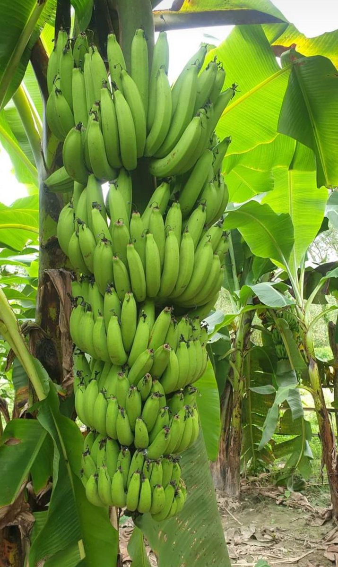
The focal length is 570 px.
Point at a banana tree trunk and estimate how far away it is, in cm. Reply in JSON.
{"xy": [234, 415], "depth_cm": 406.7}
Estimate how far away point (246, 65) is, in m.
2.02
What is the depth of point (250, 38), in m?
1.96
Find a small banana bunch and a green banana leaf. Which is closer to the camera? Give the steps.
Small banana bunch: at (137, 257), depth ≈ 118.0 cm
Green banana leaf: at (252, 88), depth ≈ 204.9 cm
Depths: 118.0 < 204.9
Closer to the camera: small banana bunch
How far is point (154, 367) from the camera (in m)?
1.19
